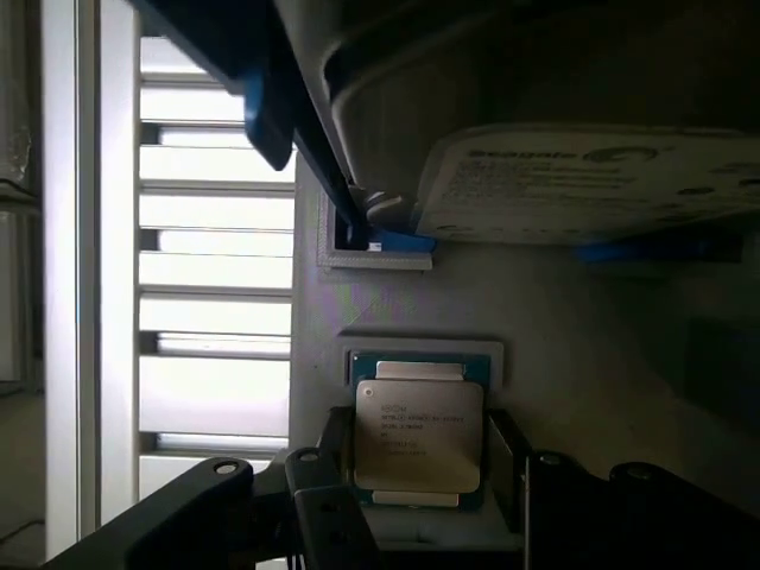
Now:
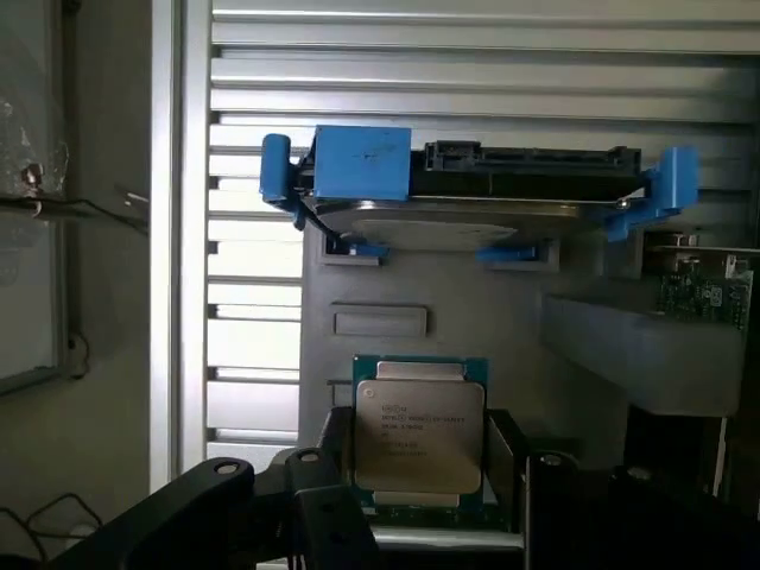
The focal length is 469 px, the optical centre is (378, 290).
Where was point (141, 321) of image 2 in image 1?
hidden
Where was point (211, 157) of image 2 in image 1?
[143, 90]
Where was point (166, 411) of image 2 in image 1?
[70, 506]
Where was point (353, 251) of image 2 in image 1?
[375, 245]
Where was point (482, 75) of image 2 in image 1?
out of view
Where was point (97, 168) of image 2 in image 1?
hidden
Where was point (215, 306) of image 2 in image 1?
[150, 335]
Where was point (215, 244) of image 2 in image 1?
[149, 233]
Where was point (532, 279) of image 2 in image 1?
[675, 292]
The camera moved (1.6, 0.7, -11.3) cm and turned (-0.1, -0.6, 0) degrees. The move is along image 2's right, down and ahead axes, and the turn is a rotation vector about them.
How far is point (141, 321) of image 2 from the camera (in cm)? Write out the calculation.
Match in image 1: hidden, so can't triangulate
Depth: about 113.4 cm
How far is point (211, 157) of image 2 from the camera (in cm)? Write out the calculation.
Match in image 1: (143, 90)
Lens distortion: small
Corrected for the turn = (143, 90) rotated by (0.1, 0.6, 0) degrees = (149, 90)
Parallax in y = 90 - 157 = -67 px
Pixels from centre = 90 - 290 = -200 px
Depth = (focal length * move down - pixels from centre * move ahead) / parallax = (469 * 0.7 - (-200) * (-11.3)) / (-67) = (328.3 - 2260) / (-67) = -1931.7 / (-67) = 28.8 cm
